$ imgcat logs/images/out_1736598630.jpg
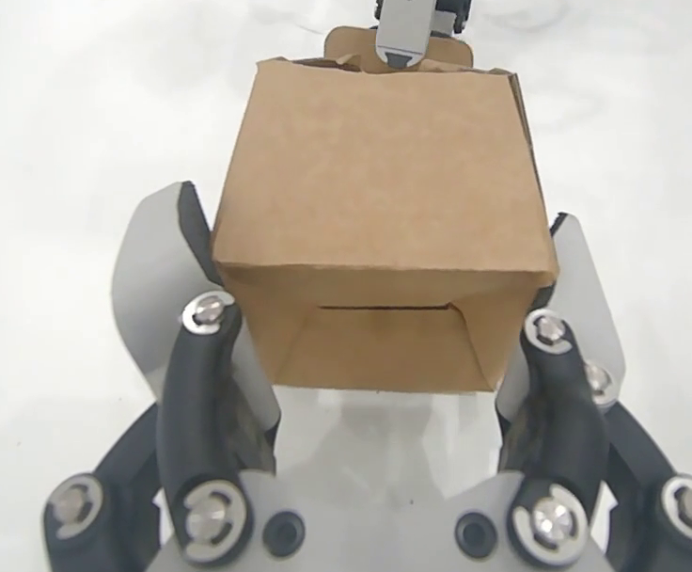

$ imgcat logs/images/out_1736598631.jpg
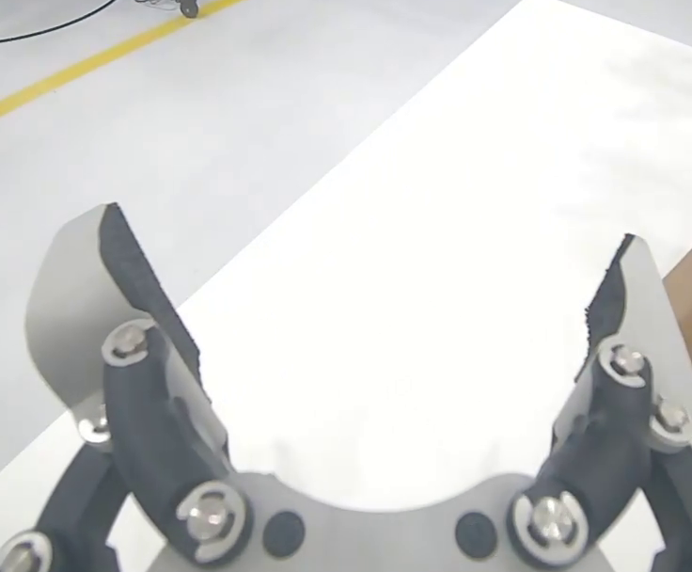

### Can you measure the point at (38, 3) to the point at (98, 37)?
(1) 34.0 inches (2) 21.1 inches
(2)

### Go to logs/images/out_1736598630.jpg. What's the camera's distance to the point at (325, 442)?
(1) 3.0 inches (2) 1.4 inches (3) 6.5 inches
(3)

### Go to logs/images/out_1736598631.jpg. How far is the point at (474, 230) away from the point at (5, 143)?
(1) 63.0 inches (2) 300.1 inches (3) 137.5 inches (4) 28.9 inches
(1)

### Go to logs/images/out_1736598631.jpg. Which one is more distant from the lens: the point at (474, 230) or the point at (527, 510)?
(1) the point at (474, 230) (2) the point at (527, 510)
(1)

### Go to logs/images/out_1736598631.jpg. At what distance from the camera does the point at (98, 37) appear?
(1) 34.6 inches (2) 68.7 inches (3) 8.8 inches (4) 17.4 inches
(2)

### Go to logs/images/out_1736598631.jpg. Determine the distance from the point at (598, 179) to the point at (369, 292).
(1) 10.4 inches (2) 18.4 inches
(1)

